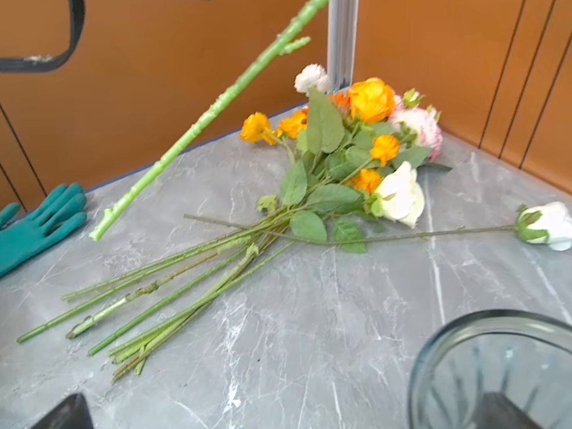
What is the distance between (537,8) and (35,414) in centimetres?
74.2

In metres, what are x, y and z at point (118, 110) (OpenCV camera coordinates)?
(-0.278, -0.163, 0.636)

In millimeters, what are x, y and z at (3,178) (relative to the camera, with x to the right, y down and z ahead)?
(-435, -53, 596)

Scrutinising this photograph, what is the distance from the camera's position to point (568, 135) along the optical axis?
561mm

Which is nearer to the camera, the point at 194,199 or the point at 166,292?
the point at 166,292

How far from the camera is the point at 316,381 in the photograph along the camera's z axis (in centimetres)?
38.3

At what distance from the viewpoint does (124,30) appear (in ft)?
1.902

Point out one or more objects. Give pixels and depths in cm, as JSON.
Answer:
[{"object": "teal glove", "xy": [12, 239], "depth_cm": 51.7}, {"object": "flowers", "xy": [342, 155], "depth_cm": 53.5}]

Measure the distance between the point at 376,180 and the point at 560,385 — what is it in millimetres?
373

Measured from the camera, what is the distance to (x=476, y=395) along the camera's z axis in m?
0.182

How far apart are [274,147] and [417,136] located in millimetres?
245

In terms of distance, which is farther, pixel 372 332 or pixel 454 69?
pixel 454 69

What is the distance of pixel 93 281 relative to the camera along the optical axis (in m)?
0.482

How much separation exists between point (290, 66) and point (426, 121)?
0.354 m

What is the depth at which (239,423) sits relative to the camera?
0.359m

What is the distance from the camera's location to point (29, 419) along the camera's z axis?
1.210 ft

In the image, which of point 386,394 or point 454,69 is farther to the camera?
point 454,69

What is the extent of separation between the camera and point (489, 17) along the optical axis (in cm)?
57.7
